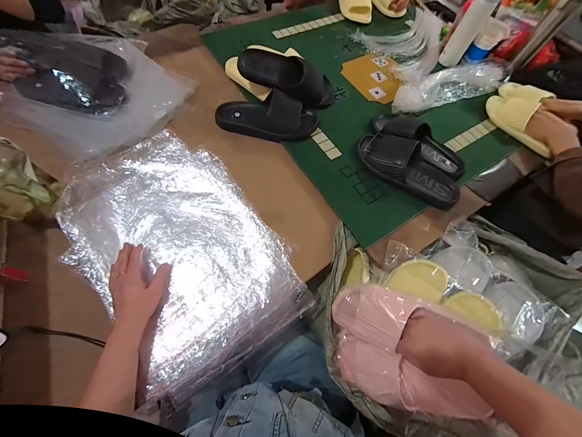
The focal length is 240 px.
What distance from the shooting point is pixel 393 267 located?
53.1 cm

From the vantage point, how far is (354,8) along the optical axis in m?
0.904

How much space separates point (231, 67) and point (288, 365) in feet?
2.682

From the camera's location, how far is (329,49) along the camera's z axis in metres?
0.834

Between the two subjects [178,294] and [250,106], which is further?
[250,106]

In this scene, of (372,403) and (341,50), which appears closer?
(372,403)

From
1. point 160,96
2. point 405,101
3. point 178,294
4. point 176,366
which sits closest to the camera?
point 176,366

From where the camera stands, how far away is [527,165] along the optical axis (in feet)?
2.321

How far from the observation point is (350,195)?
2.293 feet

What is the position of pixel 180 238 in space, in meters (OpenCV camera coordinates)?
(-0.234, 0.042, 0.521)

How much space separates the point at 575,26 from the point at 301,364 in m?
1.467

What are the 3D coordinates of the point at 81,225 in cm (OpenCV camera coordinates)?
(-42.6, 1.4, 49.9)

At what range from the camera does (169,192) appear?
0.556m

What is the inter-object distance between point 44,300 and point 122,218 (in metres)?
0.195

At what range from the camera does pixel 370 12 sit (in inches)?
35.99

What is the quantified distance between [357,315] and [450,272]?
9.19 inches

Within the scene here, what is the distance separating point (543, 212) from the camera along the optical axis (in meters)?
0.751

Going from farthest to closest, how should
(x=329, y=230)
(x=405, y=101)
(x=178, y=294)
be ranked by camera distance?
(x=405, y=101) > (x=329, y=230) > (x=178, y=294)

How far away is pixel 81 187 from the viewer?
0.527 m

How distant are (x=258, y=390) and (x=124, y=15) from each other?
1470 mm

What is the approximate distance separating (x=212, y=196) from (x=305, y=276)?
275 millimetres

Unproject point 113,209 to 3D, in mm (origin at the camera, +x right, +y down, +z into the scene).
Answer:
(-384, -19, 530)
